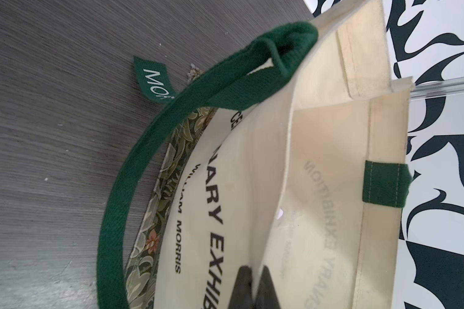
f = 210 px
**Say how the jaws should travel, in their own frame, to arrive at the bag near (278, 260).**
37 mm right; 109 mm down; 101 mm forward

